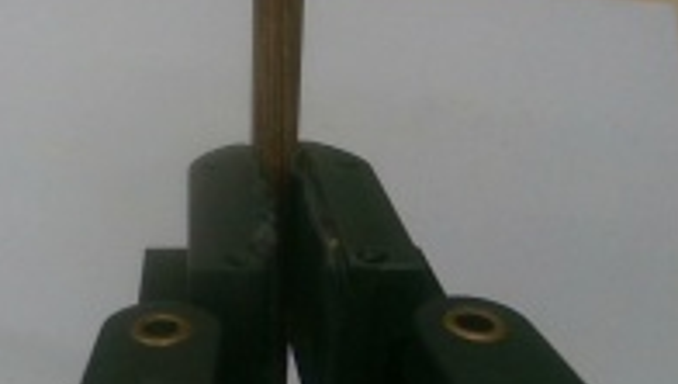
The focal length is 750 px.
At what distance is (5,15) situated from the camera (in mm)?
325

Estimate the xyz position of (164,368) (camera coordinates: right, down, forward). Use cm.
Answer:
(-1.5, 1.5, 6.4)

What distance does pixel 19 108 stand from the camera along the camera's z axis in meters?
0.299

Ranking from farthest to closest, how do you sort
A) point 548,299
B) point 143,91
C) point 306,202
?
point 143,91, point 548,299, point 306,202

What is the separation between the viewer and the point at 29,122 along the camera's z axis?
0.967ft

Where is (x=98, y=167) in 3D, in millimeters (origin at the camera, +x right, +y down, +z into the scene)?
(-95, -9, 286)

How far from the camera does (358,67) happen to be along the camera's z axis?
31.9cm

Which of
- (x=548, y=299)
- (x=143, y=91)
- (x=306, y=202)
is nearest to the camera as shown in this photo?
(x=306, y=202)

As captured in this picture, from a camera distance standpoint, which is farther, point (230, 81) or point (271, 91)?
point (230, 81)

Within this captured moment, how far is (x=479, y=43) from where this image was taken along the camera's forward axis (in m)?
0.330

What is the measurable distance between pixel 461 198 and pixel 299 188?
20.1 centimetres

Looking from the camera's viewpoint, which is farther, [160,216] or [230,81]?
[230,81]

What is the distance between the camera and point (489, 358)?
70mm

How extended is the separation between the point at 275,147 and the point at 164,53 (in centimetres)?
23.7

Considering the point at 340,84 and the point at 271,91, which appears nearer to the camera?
the point at 271,91

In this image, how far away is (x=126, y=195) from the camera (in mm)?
281

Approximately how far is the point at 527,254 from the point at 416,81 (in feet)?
0.275

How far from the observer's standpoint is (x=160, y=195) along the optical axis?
0.282m

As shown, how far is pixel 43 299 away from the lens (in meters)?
0.257

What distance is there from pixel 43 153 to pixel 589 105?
0.715 ft

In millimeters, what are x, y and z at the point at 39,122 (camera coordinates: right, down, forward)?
(-124, -28, 295)

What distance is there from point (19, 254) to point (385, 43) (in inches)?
6.86

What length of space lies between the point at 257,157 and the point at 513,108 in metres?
0.229
